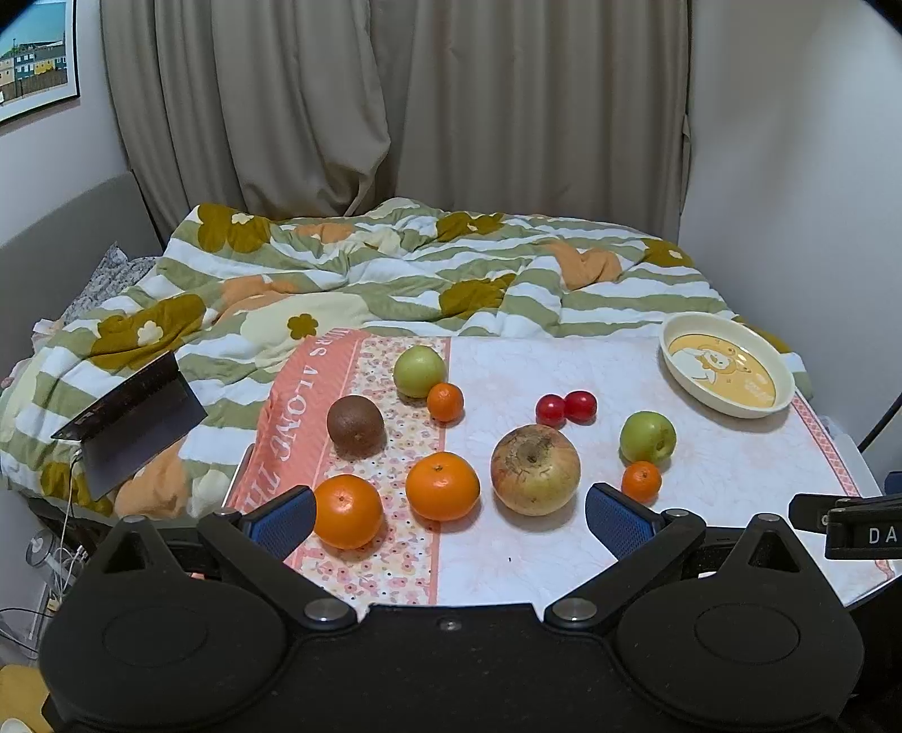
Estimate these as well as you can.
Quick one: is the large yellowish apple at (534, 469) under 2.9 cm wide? No.
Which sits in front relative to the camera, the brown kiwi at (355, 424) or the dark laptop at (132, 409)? The brown kiwi.
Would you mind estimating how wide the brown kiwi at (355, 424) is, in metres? 0.051 m.
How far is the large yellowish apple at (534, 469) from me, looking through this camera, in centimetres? 30.0 cm.
